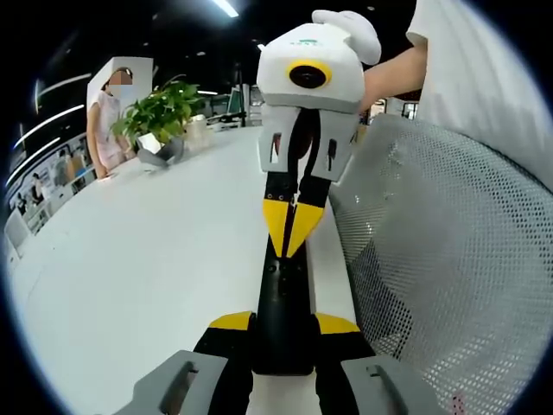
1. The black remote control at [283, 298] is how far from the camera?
12.9 cm
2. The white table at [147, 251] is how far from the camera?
18.0 cm
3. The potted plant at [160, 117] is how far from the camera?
42.2 cm
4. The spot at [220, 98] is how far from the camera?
466.9 cm
